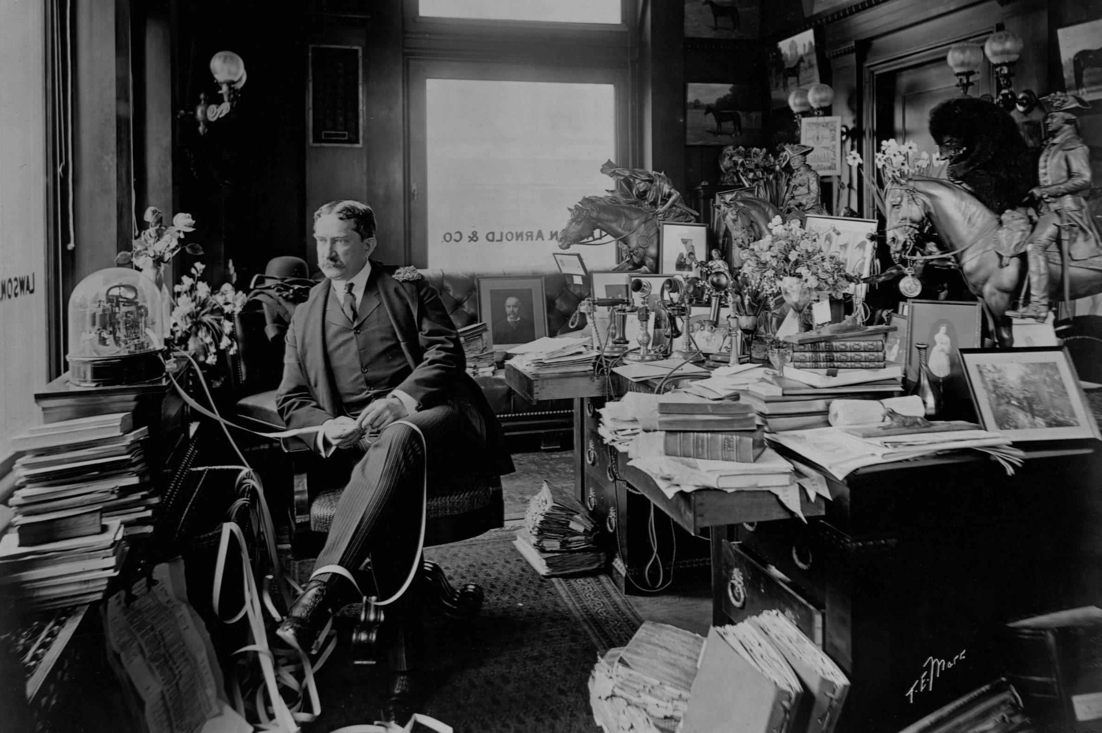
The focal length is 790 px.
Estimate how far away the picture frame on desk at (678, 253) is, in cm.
443.4
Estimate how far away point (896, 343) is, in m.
2.346
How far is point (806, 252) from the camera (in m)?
2.498
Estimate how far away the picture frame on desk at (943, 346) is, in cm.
217.6
